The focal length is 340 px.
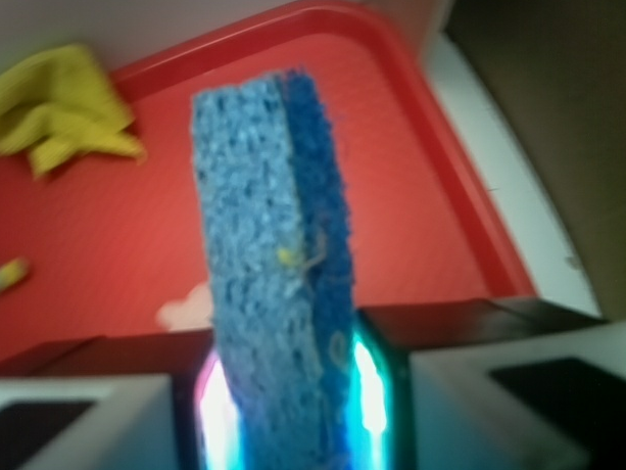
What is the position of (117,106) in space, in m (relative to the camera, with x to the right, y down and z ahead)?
(-0.125, -0.083, 0.204)

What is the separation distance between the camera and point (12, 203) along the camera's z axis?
0.216 metres

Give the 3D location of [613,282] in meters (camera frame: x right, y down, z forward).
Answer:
(0.167, 0.026, 0.179)

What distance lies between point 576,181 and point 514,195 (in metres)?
0.034

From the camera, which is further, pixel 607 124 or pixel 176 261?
pixel 176 261

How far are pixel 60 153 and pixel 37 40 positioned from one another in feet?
0.236

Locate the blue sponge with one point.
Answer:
(272, 263)

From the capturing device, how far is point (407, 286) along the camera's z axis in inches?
7.62

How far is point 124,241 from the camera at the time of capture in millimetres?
207

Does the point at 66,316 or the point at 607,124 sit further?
the point at 66,316

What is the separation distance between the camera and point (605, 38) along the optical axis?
137mm

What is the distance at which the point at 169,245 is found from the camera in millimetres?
205

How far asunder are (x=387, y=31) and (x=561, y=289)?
18.8 cm

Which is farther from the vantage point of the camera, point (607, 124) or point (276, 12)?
point (276, 12)

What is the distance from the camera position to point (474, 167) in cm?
18.8

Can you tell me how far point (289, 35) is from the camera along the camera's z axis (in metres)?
0.228

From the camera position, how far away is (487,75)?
0.711ft

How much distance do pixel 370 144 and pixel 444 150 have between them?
0.044m
